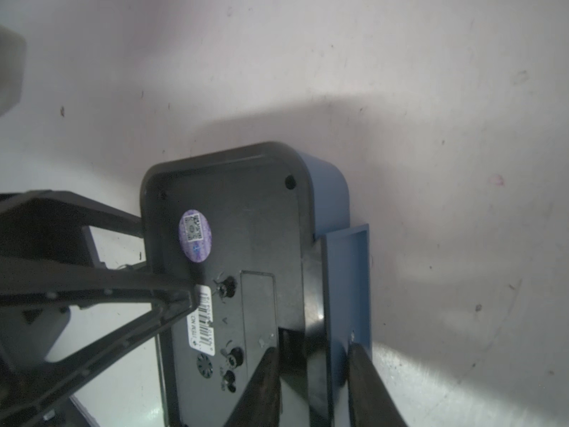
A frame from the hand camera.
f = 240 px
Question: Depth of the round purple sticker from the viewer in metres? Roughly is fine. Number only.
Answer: 0.11

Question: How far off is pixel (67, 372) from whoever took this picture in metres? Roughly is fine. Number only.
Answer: 0.10

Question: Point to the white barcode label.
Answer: (204, 325)

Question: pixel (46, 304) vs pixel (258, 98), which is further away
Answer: pixel (258, 98)

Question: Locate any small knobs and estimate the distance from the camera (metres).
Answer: (235, 356), 0.10m

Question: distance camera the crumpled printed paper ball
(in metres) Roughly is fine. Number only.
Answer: Not found

